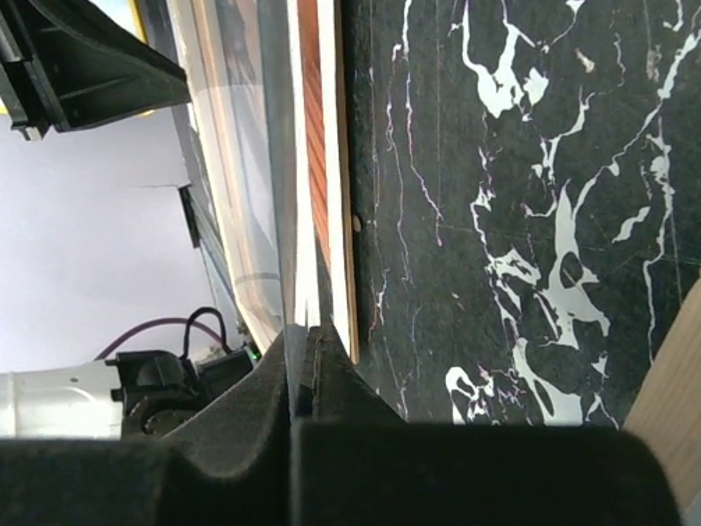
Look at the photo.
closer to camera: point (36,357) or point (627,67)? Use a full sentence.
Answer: Between point (36,357) and point (627,67), the one closer to the camera is point (627,67).
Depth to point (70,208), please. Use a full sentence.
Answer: Along the camera's viewing axis, point (70,208) is 0.756 meters out.
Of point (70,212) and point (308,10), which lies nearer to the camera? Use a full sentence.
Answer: The nearer to the camera, of point (70,212) and point (308,10), is point (308,10).
